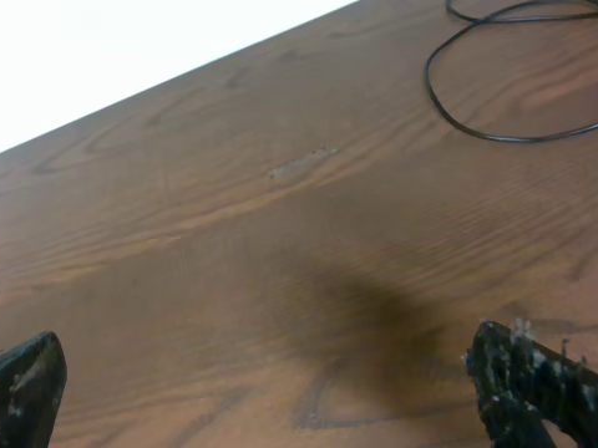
- Compared with the spot at 520,159, is the spot at 467,383 farther from the camera?
= No.
- is the spot at 102,108 nearer to camera compared to the spot at 481,106
= No.
- What's the range from the camera to the spot at 536,259? Answer in millimeters.
= 334
- What's the camera depth reading for the spot at 248,51? Answer in millimeters.
= 644
- Report the depth value at the spot at 359,28. Answer in millimeters.
= 603
- What's the 3D distance the spot at 102,108 to the spot at 467,383? Answer in millimeters.
= 655
- Checking: how far is the spot at 536,259 from the spot at 520,159? Answer in millimeters.
= 108
